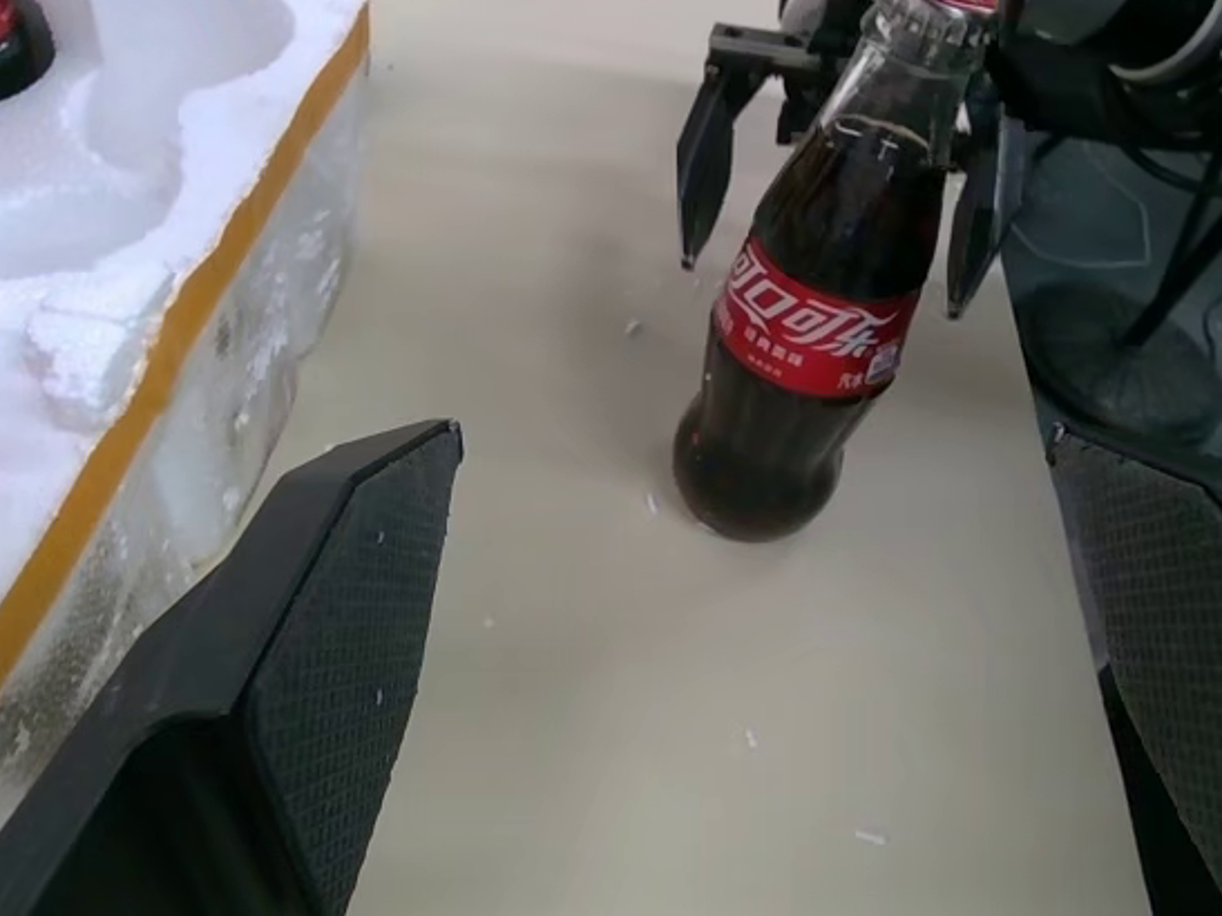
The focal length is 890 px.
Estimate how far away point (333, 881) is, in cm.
6.6
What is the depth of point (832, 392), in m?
0.24
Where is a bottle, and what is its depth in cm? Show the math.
Location: (814, 311)
Endpoints: (754, 222), (923, 279)
Size in the image = √((923 − 754)² + (279 − 222)²) = 178 px
Physical size ≈ 4.6 cm
Distance from the camera = focal length × physical size ÷ size in the image = 890 × 4.6 ÷ 178 = 23.0 cm
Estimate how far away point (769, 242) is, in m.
0.23
